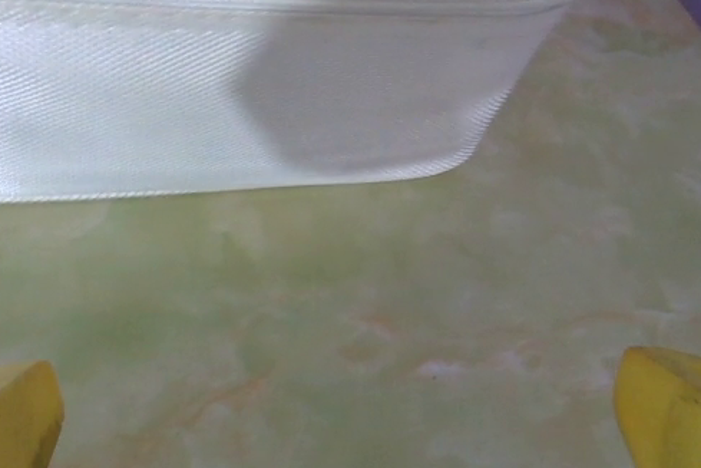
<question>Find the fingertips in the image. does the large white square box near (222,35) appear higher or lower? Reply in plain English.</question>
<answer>In the image, the large white square box near (222,35) appears higher than the fingertips.</answer>
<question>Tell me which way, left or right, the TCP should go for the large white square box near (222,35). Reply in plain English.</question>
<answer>To bring the tool in line with the large white square box near (222,35), nudge it left.</answer>
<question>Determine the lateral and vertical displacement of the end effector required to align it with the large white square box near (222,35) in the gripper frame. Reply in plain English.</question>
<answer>To center the large white square box near (222,35) on the tool axis, the gripper moves 2.7 cm left and 4.4 cm up.</answer>
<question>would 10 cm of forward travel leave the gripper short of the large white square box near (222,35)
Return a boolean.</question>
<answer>false</answer>
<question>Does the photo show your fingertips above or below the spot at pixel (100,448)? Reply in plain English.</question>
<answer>In the photo, the fingertips are above the spot at pixel (100,448).</answer>
